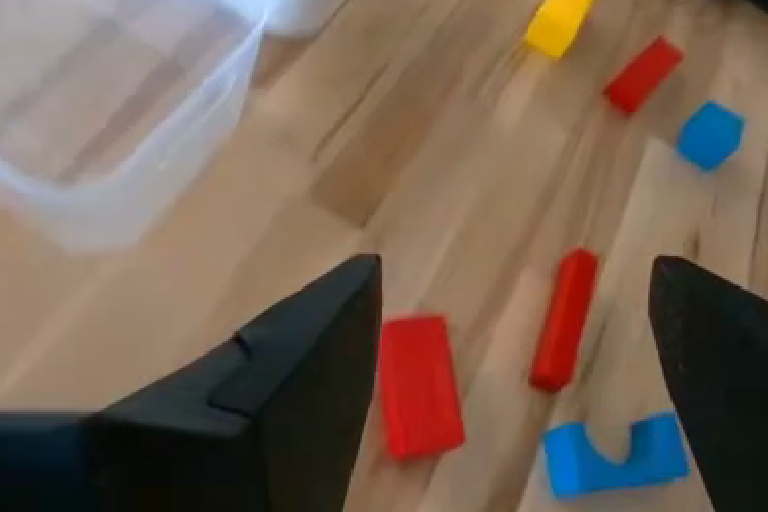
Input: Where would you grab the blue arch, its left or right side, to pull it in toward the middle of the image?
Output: left
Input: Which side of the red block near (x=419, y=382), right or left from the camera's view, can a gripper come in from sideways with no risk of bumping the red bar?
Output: left
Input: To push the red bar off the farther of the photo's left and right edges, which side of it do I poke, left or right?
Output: right
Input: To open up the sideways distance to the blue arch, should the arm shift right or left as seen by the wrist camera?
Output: left
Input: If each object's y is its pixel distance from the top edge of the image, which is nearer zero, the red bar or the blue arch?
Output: the red bar
